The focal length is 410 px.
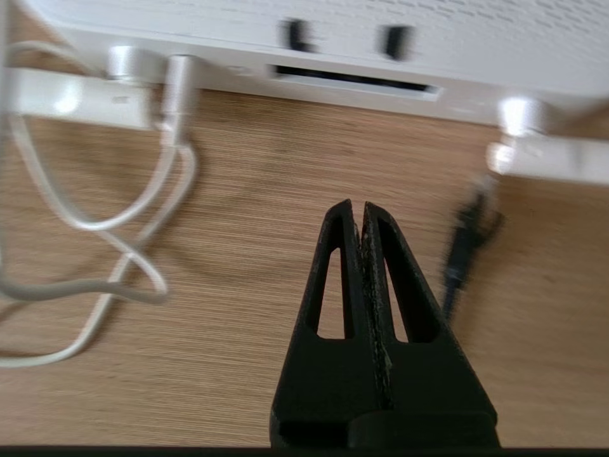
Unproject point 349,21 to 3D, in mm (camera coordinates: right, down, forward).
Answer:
(13, -61, 123)

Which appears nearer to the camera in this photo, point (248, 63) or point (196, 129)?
point (248, 63)

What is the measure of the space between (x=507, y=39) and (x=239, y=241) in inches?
4.30

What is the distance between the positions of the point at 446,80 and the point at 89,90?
10.9 centimetres

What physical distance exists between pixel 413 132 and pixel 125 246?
4.45 inches

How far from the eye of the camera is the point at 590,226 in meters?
0.15

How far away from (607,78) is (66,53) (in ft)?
0.59

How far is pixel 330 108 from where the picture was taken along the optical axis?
0.514ft

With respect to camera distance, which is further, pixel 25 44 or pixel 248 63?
pixel 25 44

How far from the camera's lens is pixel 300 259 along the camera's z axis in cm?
15.1

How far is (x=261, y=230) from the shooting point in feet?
0.50

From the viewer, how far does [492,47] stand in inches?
4.84

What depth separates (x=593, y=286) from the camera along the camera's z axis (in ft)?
0.50

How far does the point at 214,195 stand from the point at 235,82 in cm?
4.1

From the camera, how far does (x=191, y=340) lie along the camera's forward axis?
148mm

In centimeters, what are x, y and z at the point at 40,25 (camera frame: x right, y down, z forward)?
(-9.8, -7.5, 15.8)

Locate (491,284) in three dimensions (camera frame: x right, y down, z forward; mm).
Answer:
(70, 21, 151)

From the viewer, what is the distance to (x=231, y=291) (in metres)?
0.15

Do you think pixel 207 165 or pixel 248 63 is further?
pixel 207 165

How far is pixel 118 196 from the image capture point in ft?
0.50
